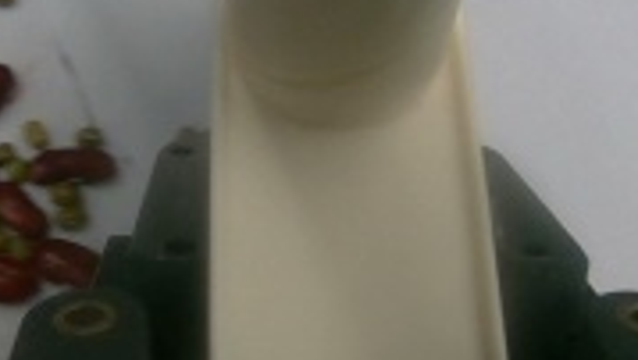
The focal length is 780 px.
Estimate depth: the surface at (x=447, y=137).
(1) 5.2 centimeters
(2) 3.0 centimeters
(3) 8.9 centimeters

3

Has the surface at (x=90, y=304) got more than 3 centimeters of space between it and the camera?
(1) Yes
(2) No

1

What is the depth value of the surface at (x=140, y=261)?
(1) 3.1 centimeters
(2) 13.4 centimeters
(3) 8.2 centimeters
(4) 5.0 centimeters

3

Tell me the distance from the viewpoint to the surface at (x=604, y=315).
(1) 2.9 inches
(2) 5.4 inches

1

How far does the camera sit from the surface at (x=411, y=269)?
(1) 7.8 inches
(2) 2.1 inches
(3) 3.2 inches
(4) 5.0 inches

3

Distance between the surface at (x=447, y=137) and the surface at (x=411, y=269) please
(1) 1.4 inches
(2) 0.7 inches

2

